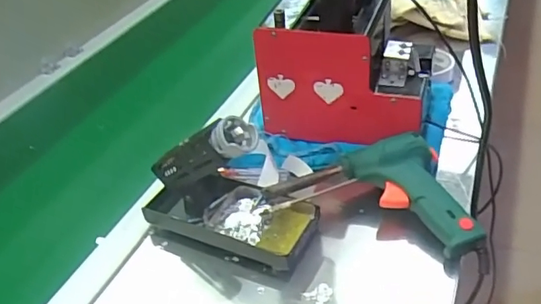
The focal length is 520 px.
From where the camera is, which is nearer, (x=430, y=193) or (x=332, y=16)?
(x=430, y=193)

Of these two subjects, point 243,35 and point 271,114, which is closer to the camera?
point 271,114

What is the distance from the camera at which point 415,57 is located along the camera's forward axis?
0.577m

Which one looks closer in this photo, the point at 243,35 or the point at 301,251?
the point at 301,251

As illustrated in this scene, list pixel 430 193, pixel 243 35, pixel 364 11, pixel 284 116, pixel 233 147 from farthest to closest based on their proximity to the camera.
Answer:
pixel 243 35 → pixel 284 116 → pixel 364 11 → pixel 430 193 → pixel 233 147

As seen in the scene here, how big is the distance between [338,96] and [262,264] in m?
0.200

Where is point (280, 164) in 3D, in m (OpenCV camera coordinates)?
(0.012, 0.015, 0.603)

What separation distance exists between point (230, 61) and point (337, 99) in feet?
1.850

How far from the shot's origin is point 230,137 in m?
0.468

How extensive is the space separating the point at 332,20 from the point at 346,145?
0.142 meters

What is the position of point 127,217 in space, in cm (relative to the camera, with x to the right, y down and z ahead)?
(-14.8, 6.8, 53.9)

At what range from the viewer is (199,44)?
1068 millimetres

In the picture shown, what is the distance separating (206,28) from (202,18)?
22mm

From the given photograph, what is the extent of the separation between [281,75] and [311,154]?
0.095 metres

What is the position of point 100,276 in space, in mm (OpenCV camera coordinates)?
(-168, 123, 515)

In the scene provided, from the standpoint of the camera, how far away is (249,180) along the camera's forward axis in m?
0.579

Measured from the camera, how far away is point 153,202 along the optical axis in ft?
1.745

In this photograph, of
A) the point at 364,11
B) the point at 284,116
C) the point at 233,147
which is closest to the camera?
the point at 233,147

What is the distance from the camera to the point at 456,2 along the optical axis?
0.869 metres

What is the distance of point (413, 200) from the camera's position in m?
0.500

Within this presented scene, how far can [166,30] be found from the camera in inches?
40.33

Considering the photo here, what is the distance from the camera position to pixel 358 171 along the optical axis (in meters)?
0.523

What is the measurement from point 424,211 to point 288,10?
0.274 meters
